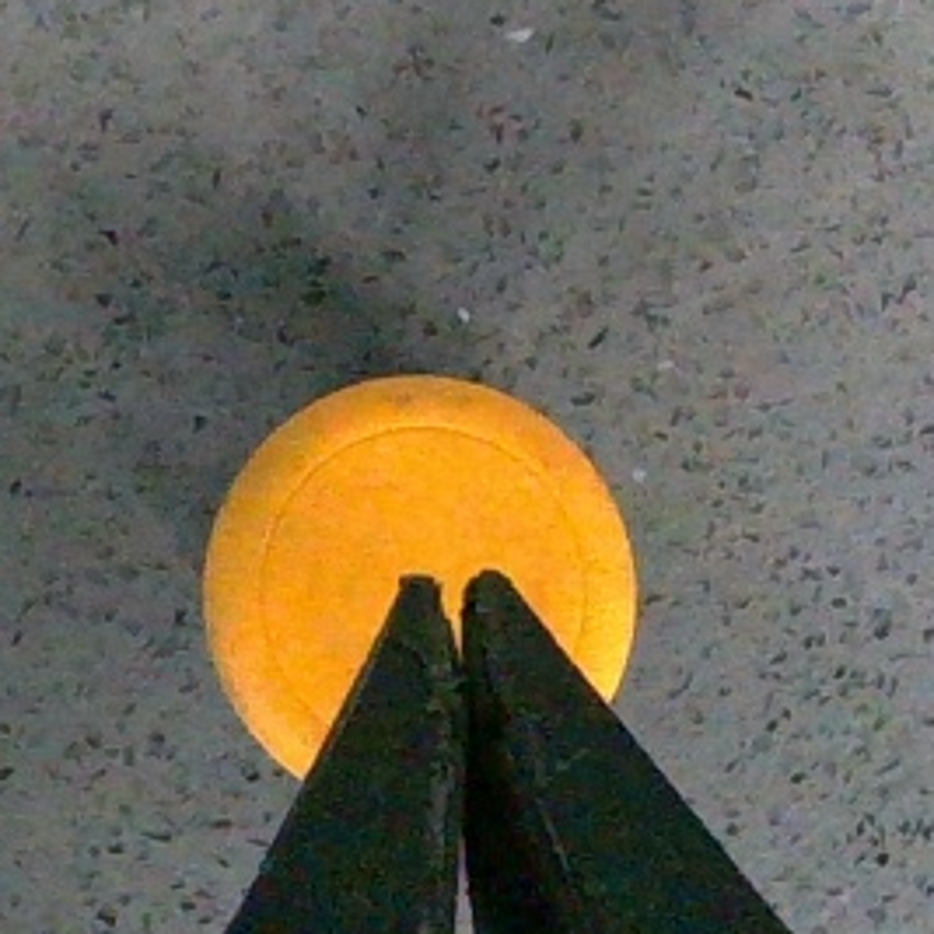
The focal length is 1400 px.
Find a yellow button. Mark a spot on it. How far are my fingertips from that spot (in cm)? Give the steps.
Where the fingertips would meet: pixel (453, 616), depth ≈ 10.0 cm
Yellow button: pixel (418, 477), depth ≈ 11.6 cm
Forward = object depth − fingertip depth = 11.6 − 10.0 = 1.6 cm
Right of the fingertips ≈ -0.2 cm
Down from the fingertips ≈ -0.8 cm
Distance = √(forward² + right² + down²) = √(1.6² + (-0.2)² + (-0.8)²) = 1.8 cm
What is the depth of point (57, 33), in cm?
20.0
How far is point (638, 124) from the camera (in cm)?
20.0
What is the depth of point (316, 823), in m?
0.073
